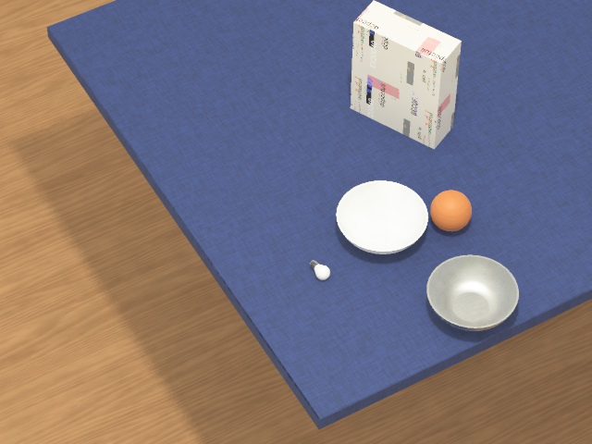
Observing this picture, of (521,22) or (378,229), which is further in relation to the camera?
(521,22)

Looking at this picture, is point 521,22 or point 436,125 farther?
point 521,22

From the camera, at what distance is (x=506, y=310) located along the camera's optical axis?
3.107 meters

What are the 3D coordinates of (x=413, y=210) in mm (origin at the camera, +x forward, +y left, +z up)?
(3233, -189, 19)

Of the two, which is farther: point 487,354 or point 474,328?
point 487,354

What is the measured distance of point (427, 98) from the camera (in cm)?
326.4

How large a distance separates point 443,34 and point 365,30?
0.126 metres

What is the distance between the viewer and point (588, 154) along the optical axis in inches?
131.47

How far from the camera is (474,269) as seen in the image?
315.4 centimetres

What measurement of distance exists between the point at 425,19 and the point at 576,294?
646 millimetres

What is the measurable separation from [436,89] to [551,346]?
81.0cm

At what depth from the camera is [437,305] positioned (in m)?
3.117

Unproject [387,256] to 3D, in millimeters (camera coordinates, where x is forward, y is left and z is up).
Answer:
(3200, -146, -56)

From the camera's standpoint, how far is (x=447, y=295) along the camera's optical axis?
3142mm

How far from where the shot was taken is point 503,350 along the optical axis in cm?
384.5

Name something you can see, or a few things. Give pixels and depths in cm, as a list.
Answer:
- bulb (320, 270): 315.4 cm
- ball (450, 210): 318.4 cm

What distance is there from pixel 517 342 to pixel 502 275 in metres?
0.744

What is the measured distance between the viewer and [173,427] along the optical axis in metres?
3.729
